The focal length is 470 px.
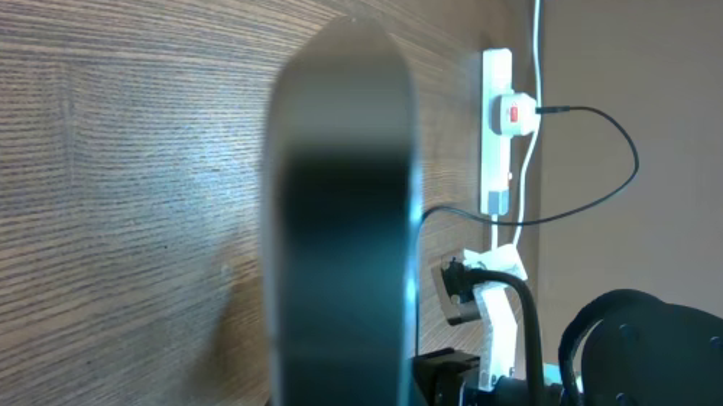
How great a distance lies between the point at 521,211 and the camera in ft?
2.56

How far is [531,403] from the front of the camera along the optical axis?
22.7cm

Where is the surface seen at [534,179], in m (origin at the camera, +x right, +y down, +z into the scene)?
(0.316, -0.043, 0.863)

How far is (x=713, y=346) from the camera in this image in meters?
0.16

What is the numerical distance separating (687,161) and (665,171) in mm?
35

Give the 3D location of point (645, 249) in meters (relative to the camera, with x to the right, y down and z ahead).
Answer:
(0.508, 0.083, 0.846)

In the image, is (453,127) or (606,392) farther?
(453,127)

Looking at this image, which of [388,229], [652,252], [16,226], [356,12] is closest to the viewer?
[388,229]

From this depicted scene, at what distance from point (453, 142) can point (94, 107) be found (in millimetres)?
380

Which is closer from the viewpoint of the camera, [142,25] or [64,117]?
[64,117]

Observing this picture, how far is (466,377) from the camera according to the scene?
9.48 inches

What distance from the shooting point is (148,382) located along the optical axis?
0.634 feet

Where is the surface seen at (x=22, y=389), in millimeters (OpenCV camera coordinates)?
(-112, 62, 152)

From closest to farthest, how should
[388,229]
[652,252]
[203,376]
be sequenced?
[388,229] → [203,376] → [652,252]

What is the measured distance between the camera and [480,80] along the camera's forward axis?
1.847 ft

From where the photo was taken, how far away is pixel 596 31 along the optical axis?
83.0cm

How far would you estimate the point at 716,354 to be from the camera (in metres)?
0.16

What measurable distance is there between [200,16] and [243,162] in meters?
0.07

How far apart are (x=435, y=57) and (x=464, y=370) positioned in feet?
0.98

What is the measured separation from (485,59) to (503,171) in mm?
139

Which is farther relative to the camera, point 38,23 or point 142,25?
point 142,25

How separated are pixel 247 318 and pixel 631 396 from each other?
17.1cm

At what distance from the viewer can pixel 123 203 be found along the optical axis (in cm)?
18.0
